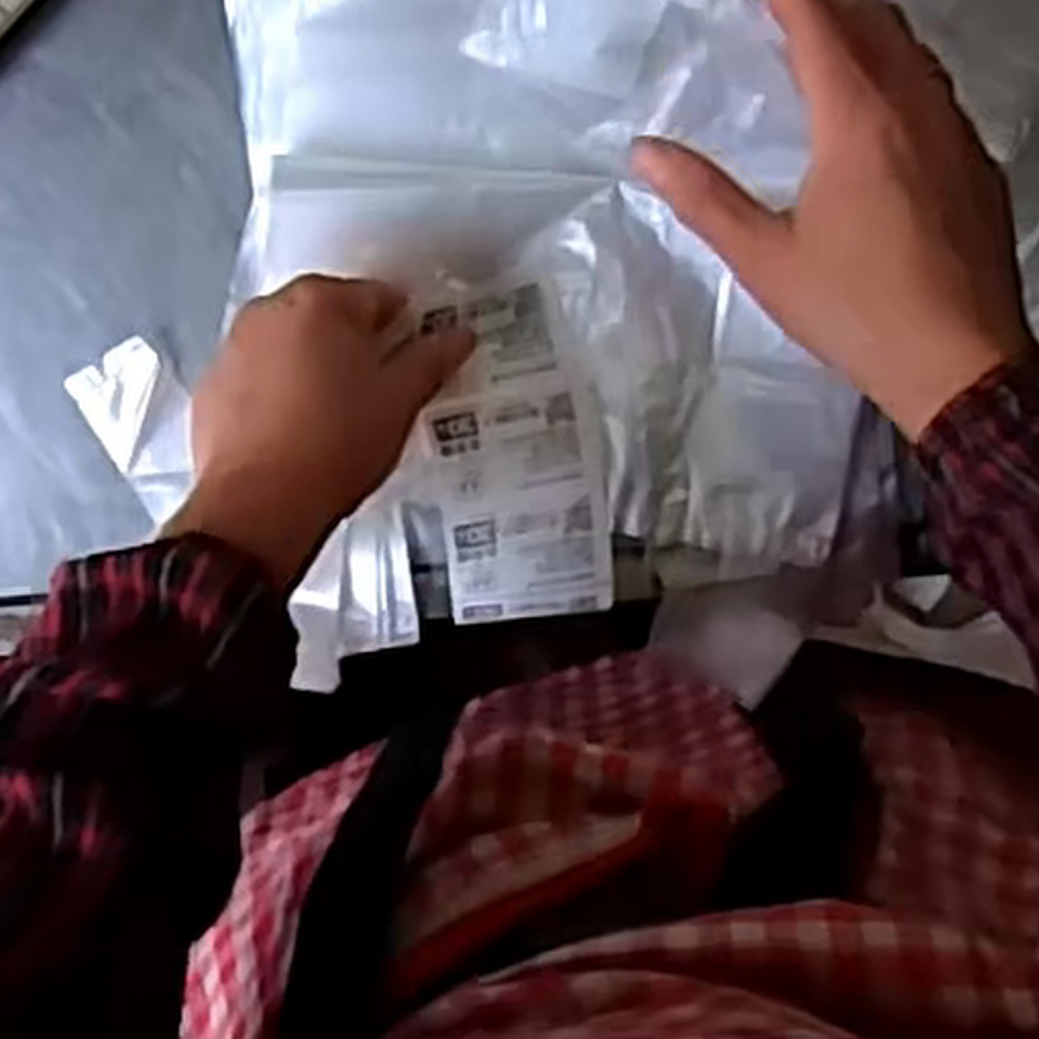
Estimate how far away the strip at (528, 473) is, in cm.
56.1
